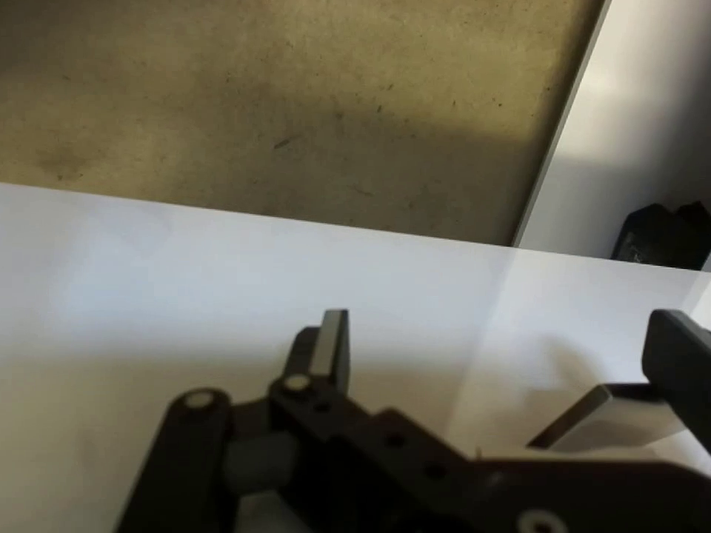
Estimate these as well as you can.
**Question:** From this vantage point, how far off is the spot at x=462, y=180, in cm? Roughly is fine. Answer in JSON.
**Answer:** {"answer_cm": 106}

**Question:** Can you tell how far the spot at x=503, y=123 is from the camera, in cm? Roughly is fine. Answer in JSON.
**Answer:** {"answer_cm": 102}

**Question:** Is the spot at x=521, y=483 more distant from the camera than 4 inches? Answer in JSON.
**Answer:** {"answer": false}

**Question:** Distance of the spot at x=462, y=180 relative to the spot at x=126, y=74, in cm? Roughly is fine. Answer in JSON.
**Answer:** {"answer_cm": 61}

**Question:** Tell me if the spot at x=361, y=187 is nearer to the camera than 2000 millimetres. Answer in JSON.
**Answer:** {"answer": true}

